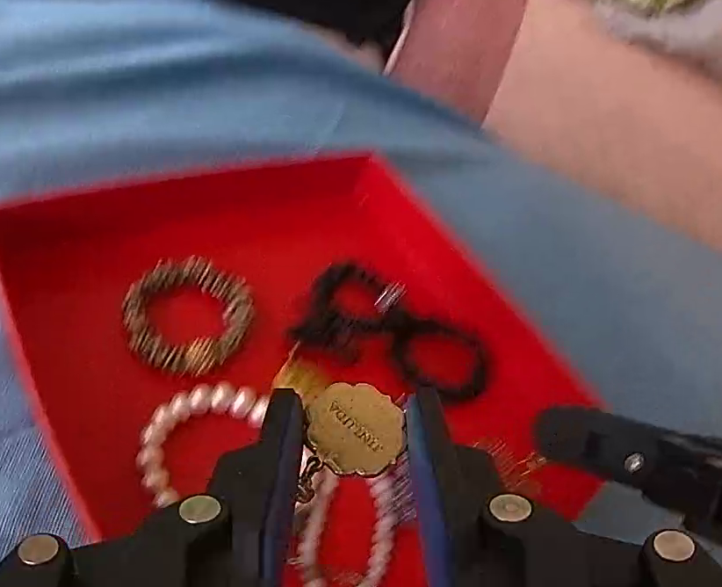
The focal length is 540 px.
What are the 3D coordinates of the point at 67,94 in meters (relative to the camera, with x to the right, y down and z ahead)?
(-0.187, -0.124, 0.289)

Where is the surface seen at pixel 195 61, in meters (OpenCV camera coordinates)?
(-0.120, -0.167, 0.351)

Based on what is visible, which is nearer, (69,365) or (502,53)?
(69,365)

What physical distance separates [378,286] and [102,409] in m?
0.158

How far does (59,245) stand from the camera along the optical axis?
0.222 m

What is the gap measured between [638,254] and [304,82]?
0.353 m

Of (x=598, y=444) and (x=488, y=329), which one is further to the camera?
(x=488, y=329)

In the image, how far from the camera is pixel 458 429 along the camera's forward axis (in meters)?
0.257

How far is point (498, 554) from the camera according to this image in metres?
0.074

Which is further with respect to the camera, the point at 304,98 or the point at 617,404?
the point at 304,98

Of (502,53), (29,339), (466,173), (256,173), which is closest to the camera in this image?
(29,339)

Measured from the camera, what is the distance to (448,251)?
30.7 centimetres

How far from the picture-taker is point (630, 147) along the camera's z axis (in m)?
0.546

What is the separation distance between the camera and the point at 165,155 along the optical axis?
291mm

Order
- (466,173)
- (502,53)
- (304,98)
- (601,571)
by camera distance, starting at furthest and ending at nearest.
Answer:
(502,53), (466,173), (304,98), (601,571)

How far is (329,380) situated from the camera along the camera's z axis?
0.246 meters

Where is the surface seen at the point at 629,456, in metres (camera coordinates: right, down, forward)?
(0.077, 0.048, 0.138)

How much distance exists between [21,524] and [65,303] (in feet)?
0.325

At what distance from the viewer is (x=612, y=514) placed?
0.256m

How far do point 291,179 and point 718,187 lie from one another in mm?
570

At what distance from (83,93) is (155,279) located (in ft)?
0.525

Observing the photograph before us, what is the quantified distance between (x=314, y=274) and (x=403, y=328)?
5.6cm

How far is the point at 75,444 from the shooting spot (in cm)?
17.5
